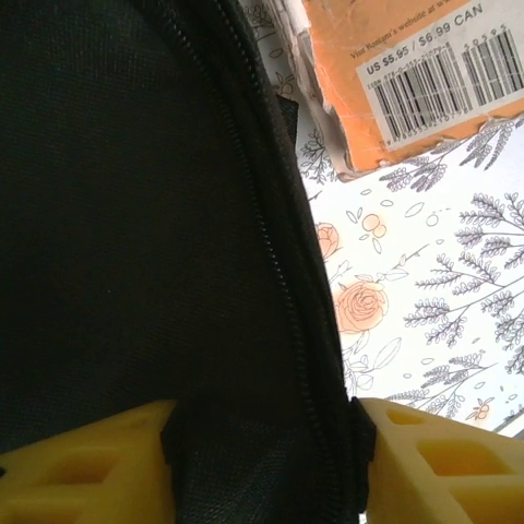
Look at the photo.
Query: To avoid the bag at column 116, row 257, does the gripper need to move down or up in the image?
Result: down
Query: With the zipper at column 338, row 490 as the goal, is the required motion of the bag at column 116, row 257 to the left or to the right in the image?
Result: right
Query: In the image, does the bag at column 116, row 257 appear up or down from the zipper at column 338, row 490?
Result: up
